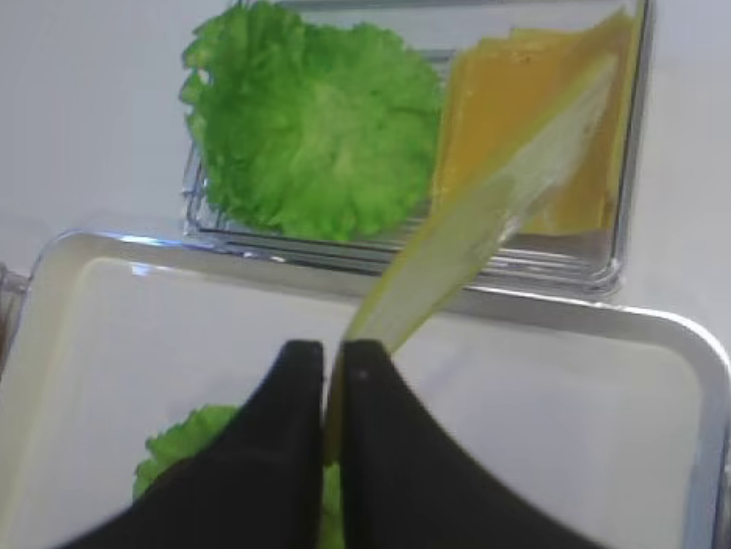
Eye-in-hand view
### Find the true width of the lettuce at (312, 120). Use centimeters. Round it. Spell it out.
Twelve centimetres

